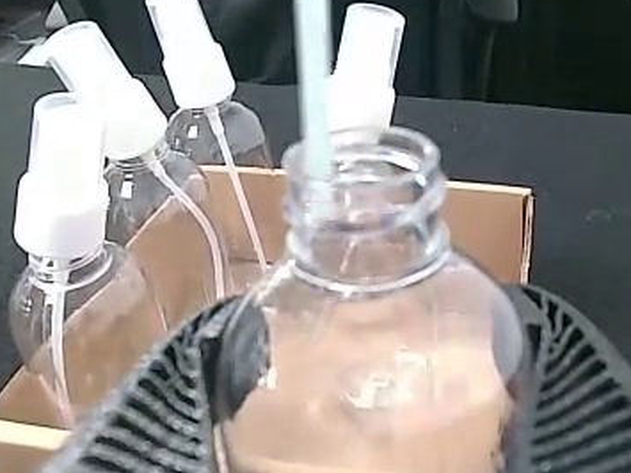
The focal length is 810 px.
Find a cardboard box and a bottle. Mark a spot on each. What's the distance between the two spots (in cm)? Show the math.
Cardboard box: pixel (22, 432), depth ≈ 23.5 cm
Bottle: pixel (374, 459), depth ≈ 10.1 cm
Offset across the image ≈ 11.5 cm
Depth offset = 23.5 - 10.1 = 13.4 cm
Total distance = √(offset across the image² + depth offset²) = √(11.5² + 13.4²) = 17.7 cm
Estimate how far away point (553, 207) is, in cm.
38.2
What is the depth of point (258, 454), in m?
0.102
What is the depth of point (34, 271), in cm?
22.3
